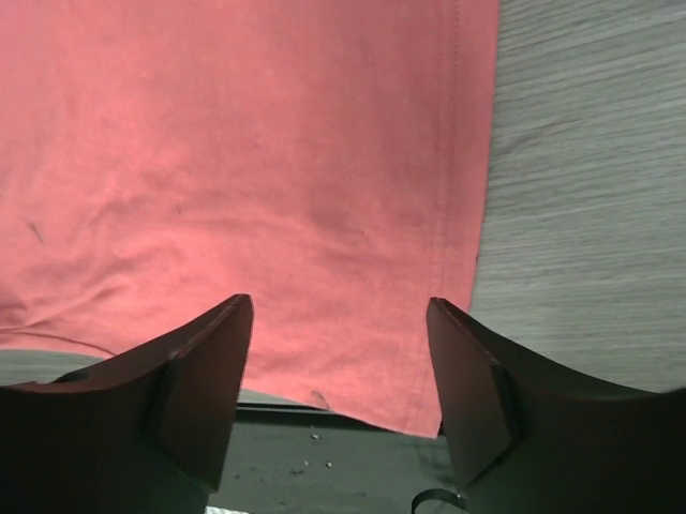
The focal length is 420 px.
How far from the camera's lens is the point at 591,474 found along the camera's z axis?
56mm

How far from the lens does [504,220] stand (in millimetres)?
181

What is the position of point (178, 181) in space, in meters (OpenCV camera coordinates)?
(-0.088, -0.040, 0.223)

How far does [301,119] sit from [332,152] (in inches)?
0.79

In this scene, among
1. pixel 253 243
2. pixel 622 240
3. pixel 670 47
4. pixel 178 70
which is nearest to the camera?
pixel 670 47

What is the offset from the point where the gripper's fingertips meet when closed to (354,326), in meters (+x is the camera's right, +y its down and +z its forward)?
(0.008, 0.021, 0.084)

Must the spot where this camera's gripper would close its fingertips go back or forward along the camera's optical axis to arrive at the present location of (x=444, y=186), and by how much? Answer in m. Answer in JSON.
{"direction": "forward", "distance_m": 0.033}

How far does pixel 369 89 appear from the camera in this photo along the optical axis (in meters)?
0.17

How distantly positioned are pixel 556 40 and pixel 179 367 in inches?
6.29

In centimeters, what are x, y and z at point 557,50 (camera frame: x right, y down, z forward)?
(7.6, -7.3, 14.8)

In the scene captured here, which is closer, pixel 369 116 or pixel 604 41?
pixel 604 41

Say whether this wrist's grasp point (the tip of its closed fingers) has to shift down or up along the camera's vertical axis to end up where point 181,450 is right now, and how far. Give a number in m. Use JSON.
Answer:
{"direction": "down", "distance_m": 0.023}

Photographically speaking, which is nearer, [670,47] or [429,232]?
[670,47]

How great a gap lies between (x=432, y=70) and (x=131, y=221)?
187 mm

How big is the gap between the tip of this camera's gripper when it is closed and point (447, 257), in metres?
0.07

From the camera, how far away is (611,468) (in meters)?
0.05

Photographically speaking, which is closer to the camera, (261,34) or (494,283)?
(261,34)

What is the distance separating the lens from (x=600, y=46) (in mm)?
144

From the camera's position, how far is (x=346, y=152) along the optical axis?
0.19m

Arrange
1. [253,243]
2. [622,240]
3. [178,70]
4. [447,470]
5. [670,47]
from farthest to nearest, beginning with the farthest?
[447,470]
[253,243]
[178,70]
[622,240]
[670,47]

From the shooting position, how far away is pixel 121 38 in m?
0.20

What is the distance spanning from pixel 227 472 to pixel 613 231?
312mm

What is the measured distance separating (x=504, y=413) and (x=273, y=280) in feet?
0.57

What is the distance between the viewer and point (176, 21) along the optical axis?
18.4 cm

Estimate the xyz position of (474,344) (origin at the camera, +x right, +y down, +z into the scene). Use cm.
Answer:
(3.0, 2.1, 9.8)

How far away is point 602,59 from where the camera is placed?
14.6 cm

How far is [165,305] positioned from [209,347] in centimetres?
18.6
